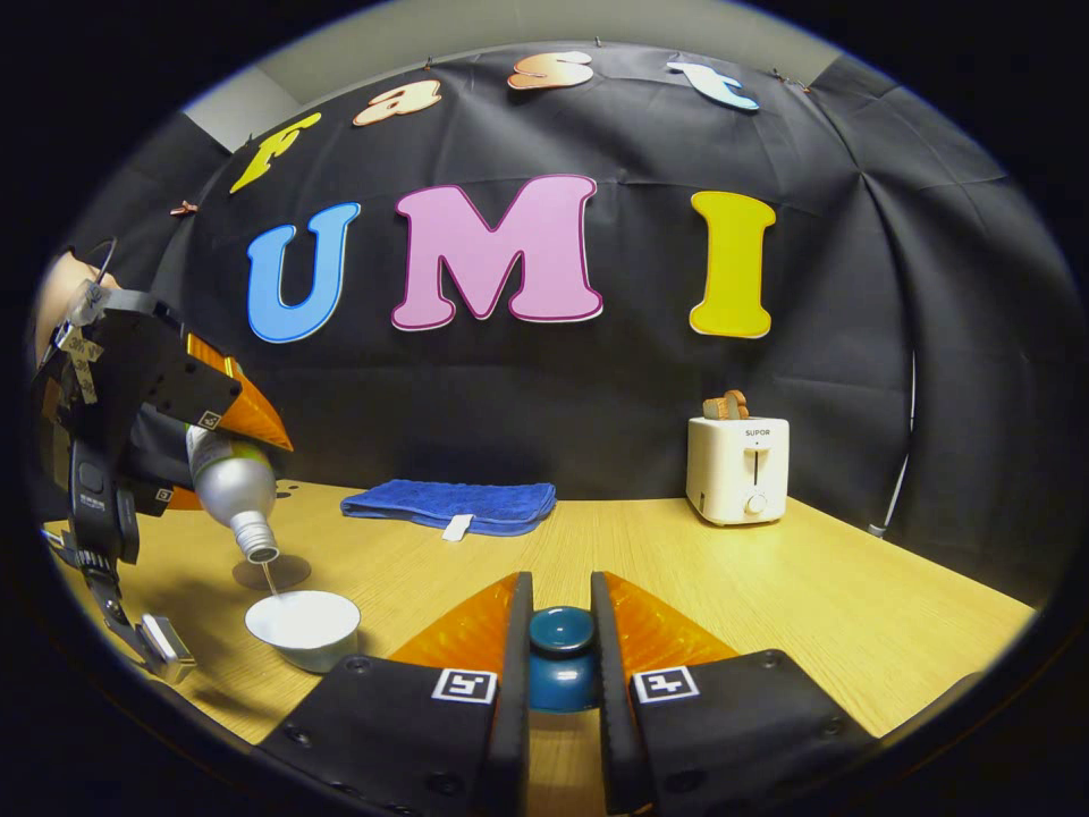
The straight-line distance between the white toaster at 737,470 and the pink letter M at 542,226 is 21.2 inches.
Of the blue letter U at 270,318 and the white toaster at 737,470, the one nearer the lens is the white toaster.
